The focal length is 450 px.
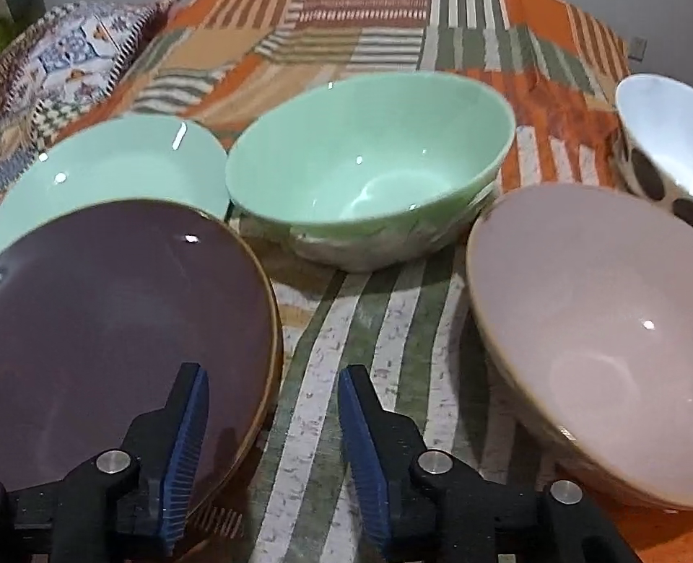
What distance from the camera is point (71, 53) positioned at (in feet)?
1.664

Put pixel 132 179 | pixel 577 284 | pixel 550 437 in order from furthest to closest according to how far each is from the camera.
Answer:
pixel 132 179 > pixel 577 284 > pixel 550 437

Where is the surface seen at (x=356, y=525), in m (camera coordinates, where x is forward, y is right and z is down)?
(0.140, 0.006, 0.085)

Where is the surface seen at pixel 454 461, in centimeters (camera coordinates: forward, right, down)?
(8.2, 2.2, 3.5)

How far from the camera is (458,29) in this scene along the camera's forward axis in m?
0.470

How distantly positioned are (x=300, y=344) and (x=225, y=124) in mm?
205

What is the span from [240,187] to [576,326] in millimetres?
165

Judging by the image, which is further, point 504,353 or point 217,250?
point 217,250

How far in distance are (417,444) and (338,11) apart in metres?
0.583

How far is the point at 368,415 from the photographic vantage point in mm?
98

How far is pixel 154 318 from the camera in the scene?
186 millimetres

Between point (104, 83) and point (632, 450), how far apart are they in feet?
2.248

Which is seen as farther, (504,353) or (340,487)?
(340,487)

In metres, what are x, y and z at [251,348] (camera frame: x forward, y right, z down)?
(0.164, -0.035, 0.025)

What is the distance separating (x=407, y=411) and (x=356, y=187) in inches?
5.37

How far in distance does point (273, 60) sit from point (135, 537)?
49.8 centimetres

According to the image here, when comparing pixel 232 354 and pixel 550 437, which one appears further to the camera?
pixel 232 354

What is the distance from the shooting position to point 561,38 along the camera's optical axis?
0.476 metres

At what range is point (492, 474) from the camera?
0.474 ft

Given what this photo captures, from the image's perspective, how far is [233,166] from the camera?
0.211m

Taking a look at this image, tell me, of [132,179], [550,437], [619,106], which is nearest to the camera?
[550,437]

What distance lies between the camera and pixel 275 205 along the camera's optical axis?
0.216 metres

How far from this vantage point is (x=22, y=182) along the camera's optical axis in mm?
263
